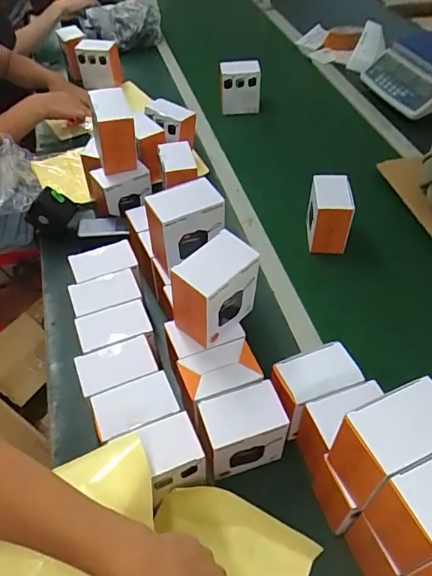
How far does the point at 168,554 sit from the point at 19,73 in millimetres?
1309

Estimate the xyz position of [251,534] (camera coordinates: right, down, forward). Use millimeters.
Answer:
(43, 298, 556)

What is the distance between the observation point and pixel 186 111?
38.70 inches

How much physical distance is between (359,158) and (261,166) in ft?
0.88

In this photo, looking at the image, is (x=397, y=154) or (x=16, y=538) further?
(x=397, y=154)

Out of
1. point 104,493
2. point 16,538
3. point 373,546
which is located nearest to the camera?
point 16,538

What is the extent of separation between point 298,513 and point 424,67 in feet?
3.13

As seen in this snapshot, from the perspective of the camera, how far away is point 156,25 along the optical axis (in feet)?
4.34

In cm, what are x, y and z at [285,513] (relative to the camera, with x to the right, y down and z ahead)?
(9.0, 29.2, 59.5)

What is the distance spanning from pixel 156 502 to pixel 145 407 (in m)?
0.12

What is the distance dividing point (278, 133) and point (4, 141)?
64.6cm

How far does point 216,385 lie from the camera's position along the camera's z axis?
1.949ft

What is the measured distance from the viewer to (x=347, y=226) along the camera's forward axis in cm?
82.2

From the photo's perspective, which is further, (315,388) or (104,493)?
(315,388)

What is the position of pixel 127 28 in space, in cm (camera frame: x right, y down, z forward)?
(-25.2, -73.8, 130.5)

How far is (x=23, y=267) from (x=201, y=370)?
3.650ft

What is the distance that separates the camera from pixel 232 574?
0.55 metres

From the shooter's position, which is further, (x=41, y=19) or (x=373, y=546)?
(x=41, y=19)

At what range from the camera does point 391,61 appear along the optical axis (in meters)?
1.09

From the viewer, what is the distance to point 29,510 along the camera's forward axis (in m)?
0.37

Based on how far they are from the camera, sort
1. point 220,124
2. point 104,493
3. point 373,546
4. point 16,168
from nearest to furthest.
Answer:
point 104,493 < point 373,546 < point 16,168 < point 220,124

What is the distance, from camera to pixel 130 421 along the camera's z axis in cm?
56.1

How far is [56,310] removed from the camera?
0.82 meters
